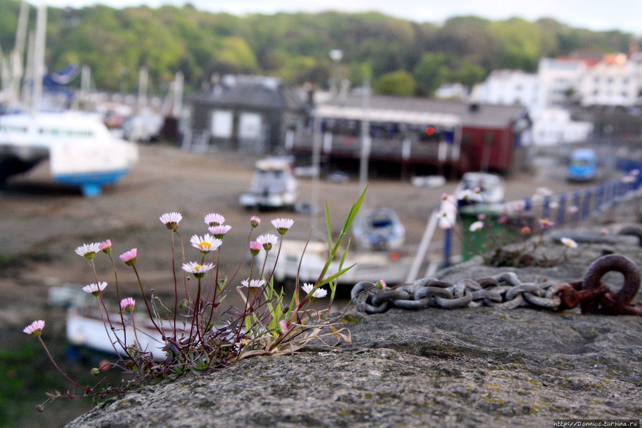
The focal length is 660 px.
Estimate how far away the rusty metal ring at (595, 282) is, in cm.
310.4
